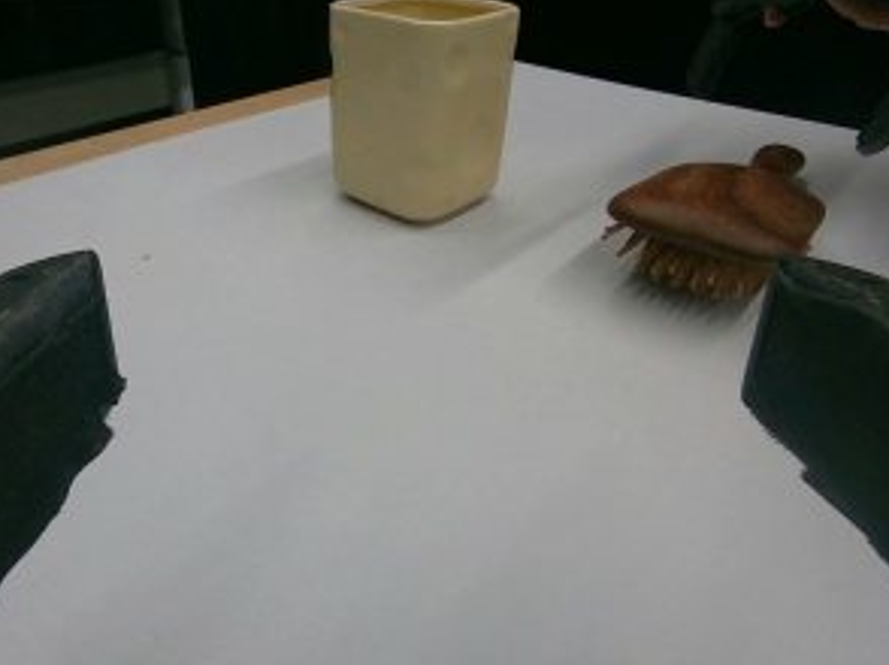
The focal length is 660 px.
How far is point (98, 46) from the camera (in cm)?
194.2
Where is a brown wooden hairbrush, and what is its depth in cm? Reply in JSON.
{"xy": [721, 219], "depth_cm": 29.0}
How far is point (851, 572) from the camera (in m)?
0.193
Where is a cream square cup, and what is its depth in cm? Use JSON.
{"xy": [421, 43], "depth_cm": 31.4}
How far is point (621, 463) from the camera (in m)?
0.228
